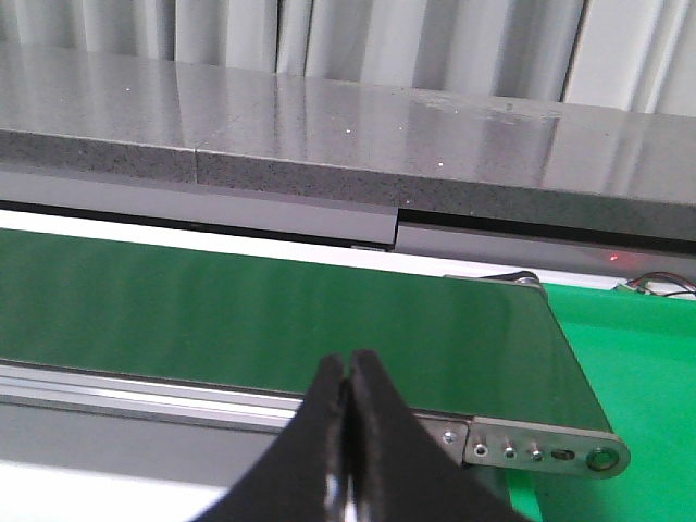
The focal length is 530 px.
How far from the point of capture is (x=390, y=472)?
0.07 meters

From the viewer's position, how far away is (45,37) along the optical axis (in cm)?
114.9

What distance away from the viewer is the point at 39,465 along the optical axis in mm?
312

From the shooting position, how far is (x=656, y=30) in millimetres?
1020

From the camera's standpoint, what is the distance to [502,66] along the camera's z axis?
42.47 inches

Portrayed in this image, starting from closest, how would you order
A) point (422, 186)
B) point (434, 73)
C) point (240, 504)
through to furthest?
1. point (240, 504)
2. point (422, 186)
3. point (434, 73)

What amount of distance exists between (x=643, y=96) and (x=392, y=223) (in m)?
0.77

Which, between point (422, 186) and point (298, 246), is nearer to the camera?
point (422, 186)

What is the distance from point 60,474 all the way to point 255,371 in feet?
0.42

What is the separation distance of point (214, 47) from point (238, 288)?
0.88m

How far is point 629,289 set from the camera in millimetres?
546

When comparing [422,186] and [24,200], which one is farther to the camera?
[24,200]

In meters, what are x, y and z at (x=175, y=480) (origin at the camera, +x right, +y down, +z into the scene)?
(-0.098, 0.134, 0.313)

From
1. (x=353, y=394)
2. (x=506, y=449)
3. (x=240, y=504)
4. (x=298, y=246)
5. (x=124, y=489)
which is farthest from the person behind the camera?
(x=298, y=246)

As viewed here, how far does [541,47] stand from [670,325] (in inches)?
29.47

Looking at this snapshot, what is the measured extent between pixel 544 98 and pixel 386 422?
1133mm

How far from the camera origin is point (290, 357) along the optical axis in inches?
12.22

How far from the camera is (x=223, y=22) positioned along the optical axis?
1.09 m

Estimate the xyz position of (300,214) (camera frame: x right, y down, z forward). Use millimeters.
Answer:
(-49, -37, 593)

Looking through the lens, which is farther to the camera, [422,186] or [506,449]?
[422,186]

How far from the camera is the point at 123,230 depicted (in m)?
0.59

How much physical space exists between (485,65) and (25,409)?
1.00m

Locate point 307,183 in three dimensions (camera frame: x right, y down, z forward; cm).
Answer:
(-4.0, -6.9, 56.7)
